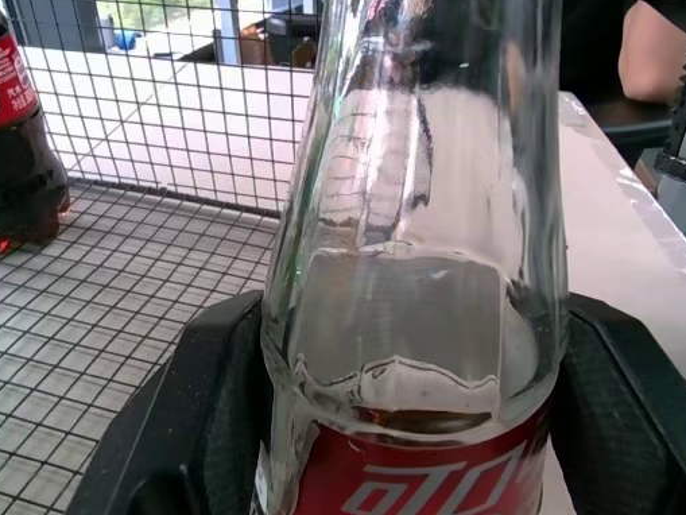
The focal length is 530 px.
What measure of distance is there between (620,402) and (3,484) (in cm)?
19.1

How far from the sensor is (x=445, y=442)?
0.067 metres

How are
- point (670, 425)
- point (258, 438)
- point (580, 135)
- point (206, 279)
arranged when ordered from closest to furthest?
1. point (670, 425)
2. point (258, 438)
3. point (206, 279)
4. point (580, 135)

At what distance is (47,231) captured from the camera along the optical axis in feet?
0.915

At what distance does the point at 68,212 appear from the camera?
30.8 centimetres

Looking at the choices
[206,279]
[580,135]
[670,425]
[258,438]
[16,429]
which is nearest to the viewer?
[670,425]

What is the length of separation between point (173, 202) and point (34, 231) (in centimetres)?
7.6

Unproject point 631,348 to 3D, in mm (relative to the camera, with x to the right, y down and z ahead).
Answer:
(39, 12, 70)

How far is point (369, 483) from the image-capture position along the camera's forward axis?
69 millimetres

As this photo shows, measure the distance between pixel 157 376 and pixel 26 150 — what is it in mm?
229

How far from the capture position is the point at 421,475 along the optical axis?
0.221 ft

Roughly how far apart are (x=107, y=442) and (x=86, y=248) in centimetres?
24.4

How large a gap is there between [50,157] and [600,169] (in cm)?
35.0

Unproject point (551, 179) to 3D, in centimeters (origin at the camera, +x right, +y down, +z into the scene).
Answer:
(2.8, -1.0, 7.1)

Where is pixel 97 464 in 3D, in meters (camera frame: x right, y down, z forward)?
(-0.028, 0.024, 0.060)

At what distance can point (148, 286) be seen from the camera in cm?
25.8

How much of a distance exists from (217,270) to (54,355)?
82 millimetres

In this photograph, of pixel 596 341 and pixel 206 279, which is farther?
pixel 206 279

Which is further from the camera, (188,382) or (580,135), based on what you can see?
(580,135)

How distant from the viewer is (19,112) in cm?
24.0

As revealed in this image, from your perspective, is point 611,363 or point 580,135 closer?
point 611,363

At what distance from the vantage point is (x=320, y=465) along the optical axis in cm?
7.1

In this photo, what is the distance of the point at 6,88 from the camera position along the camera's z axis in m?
0.231
